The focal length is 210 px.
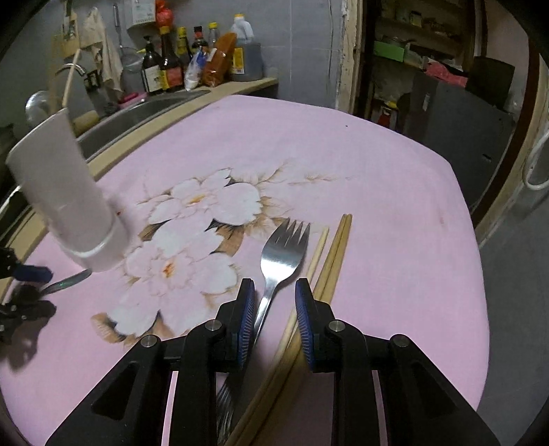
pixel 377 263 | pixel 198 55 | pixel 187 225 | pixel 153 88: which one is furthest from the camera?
pixel 153 88

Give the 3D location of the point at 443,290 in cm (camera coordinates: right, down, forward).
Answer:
(12.7, 4.9, 11.8)

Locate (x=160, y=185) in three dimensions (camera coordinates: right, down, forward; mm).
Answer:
(-124, -42, 207)

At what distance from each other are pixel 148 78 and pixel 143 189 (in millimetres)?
677

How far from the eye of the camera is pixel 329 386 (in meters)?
0.088

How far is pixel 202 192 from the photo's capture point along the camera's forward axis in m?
0.193

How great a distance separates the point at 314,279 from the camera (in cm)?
13.3

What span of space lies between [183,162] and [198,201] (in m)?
0.086

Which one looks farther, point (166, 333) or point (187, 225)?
point (187, 225)

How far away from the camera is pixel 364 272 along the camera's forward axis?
0.134m

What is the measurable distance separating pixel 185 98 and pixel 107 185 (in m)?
0.400

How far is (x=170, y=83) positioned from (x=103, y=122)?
0.269 m

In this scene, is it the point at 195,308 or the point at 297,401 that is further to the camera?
the point at 195,308

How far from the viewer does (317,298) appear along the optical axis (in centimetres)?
12.2

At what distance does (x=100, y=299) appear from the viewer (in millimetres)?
116

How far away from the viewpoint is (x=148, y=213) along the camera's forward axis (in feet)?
0.588

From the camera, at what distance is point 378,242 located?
0.495 feet

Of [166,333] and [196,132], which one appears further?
[196,132]

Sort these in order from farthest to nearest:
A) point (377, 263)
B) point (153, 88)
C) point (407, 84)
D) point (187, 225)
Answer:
point (407, 84) → point (153, 88) → point (187, 225) → point (377, 263)

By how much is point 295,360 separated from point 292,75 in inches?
29.19

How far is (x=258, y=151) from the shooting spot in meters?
0.240

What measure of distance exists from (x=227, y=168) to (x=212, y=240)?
0.093 meters

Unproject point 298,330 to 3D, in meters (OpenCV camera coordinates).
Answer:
(0.014, 0.061, 0.110)
